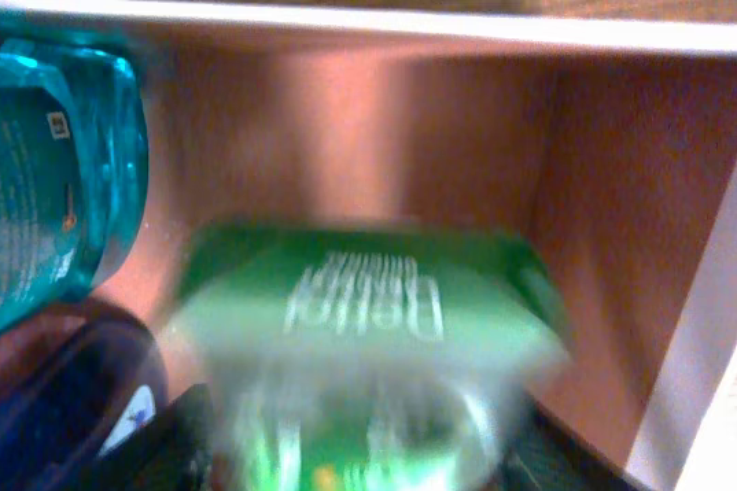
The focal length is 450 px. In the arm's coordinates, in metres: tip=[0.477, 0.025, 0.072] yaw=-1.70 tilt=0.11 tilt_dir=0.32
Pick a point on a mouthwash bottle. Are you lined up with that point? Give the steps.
Mouthwash bottle: pixel (25, 125)
Going straight down, the gripper lands at: (351, 269)
Offset right in the picture ≈ -0.072 m
Offset up in the picture ≈ 0.056 m
Picture right, in the arm's axes = (cos(yaw), sin(yaw)) = (cos(-1.70), sin(-1.70)) = (-0.129, -0.992)
Picture up, in the arm's axes = (-sin(yaw), cos(yaw)) = (0.992, -0.129)
Move = offset right · picture right + offset up · picture up = -0.072 · (-0.129, -0.992) + 0.056 · (0.992, -0.129) = (0.065, 0.064) m
New position = tip + move = (0.477, 0.025) + (0.065, 0.064) = (0.542, 0.089) m
Distance to move = √(0.065² + 0.064²) = 0.091 m
Lined up (within 0.02 m)? 0.091 ≥ 0.02, so no
